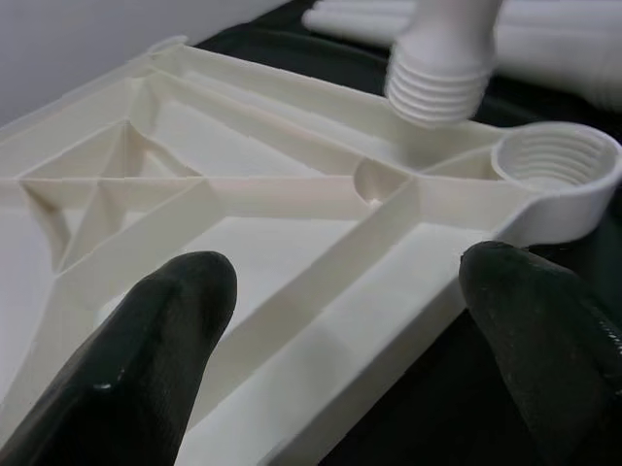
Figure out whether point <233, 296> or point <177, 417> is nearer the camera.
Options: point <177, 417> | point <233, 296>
point <177, 417>

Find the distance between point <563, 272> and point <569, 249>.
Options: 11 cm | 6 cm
11 cm

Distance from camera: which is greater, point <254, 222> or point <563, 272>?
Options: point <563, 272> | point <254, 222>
point <254, 222>

